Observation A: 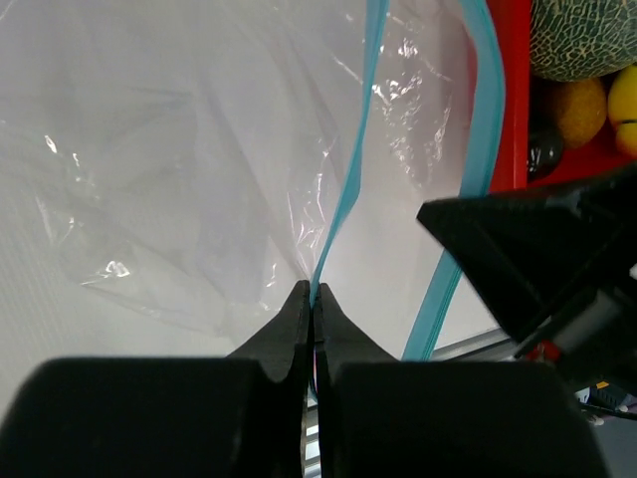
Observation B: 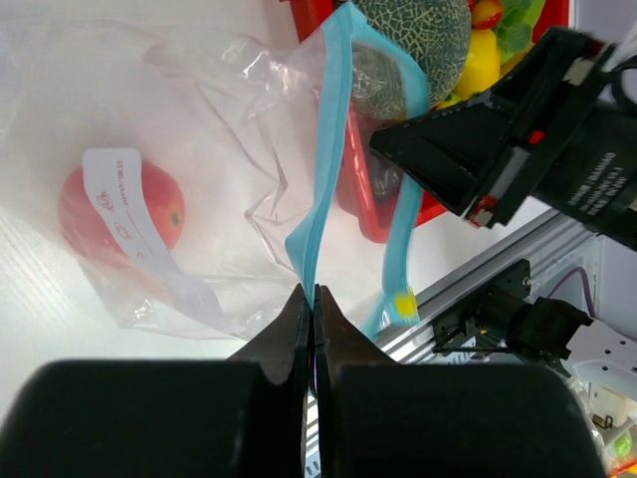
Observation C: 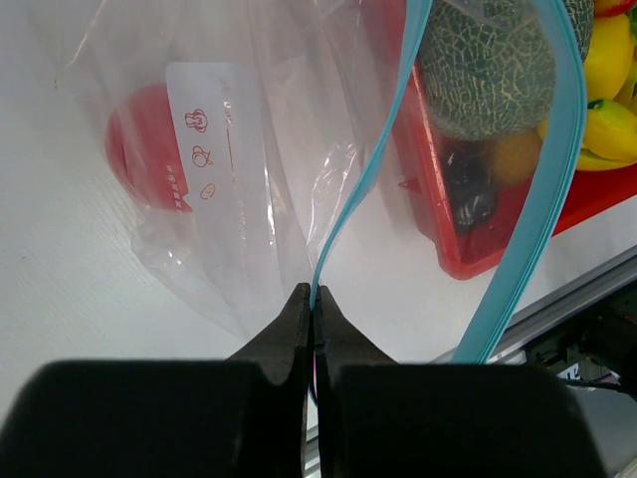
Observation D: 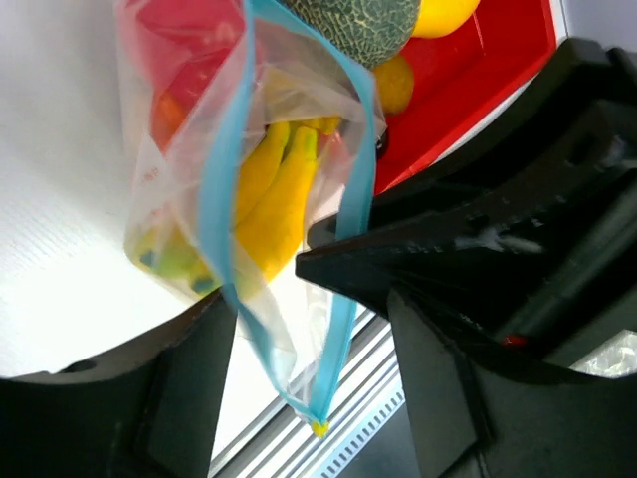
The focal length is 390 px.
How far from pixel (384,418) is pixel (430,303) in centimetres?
47.4
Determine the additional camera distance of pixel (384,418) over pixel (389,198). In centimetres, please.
38.0
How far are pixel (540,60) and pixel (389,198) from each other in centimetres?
35.9
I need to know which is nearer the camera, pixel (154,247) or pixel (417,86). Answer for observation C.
pixel (417,86)
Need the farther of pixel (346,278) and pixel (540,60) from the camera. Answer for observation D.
pixel (540,60)
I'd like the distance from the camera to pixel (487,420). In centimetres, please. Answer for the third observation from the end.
3.0
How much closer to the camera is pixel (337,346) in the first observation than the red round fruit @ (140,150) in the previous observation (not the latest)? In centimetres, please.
19.7
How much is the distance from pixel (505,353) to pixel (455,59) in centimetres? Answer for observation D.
44.0
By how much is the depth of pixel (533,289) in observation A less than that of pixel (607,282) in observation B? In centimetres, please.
57.3
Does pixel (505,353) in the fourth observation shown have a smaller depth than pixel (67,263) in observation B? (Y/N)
Y
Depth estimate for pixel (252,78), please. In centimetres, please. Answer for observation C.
29.1
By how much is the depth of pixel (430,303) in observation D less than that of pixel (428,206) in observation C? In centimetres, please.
17.4
